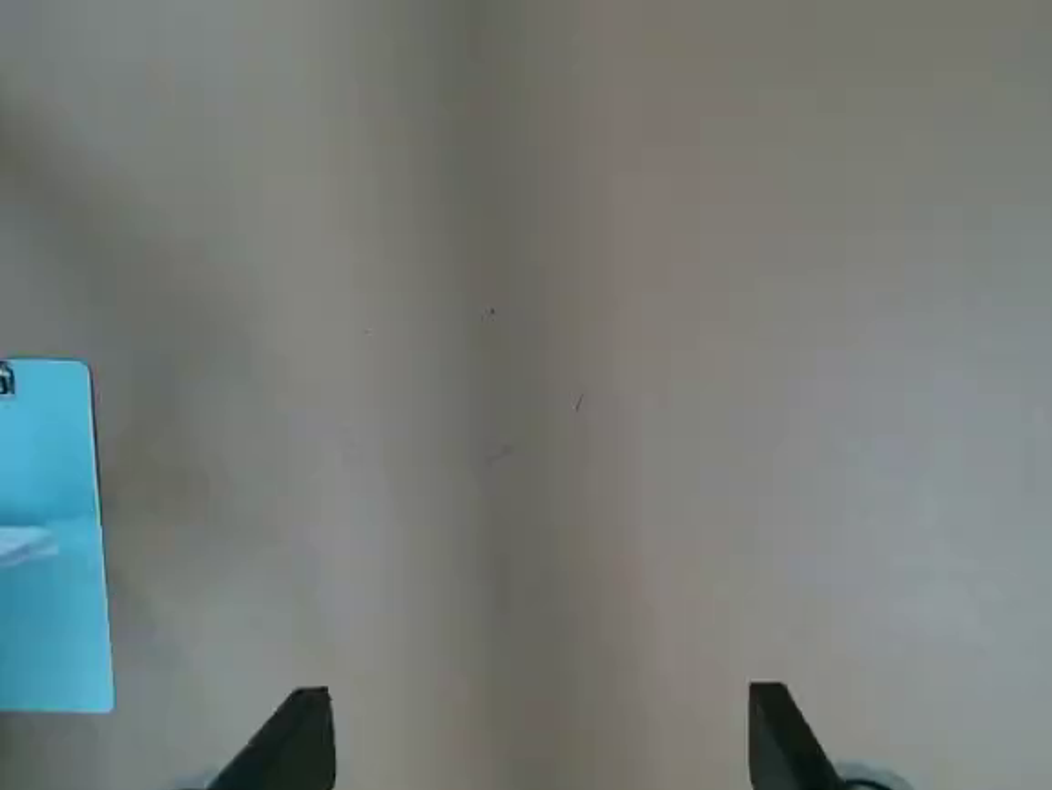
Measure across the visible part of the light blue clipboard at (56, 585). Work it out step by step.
Physical size ≈ 30.3 cm
Edge pixels: (56, 360), (56, 710)
Apparent size = 710 - 360 = 350 px
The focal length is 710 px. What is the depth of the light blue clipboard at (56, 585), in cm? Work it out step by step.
Depth = focal length × physical size / apparent size = 710 × 30.3 / 350 = 61.5 cm
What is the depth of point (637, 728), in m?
0.598
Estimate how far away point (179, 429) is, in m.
0.579
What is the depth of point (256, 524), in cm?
58.7
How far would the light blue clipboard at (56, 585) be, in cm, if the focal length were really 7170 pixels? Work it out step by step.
Depth = focal length × physical size / apparent size = 7170 × 30.3 / 350 = 620.7 cm
